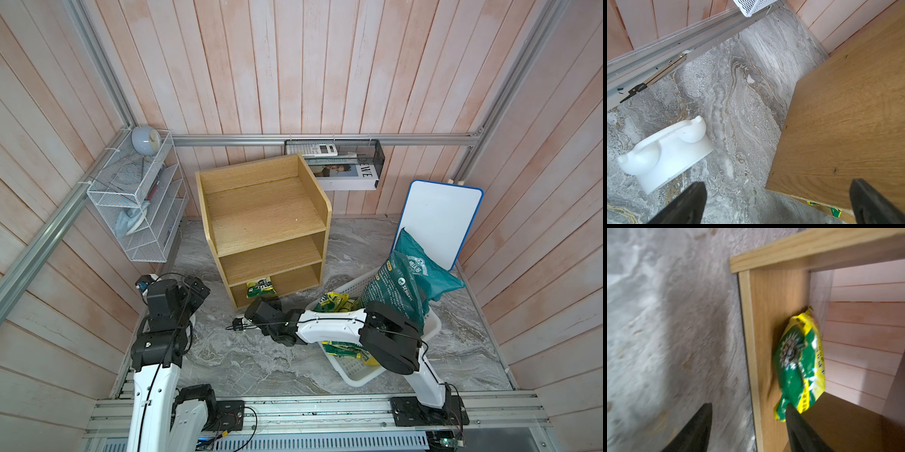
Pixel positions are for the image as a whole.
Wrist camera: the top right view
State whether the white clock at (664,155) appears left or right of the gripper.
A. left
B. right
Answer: A
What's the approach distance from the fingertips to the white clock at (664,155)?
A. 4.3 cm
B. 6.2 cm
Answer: B
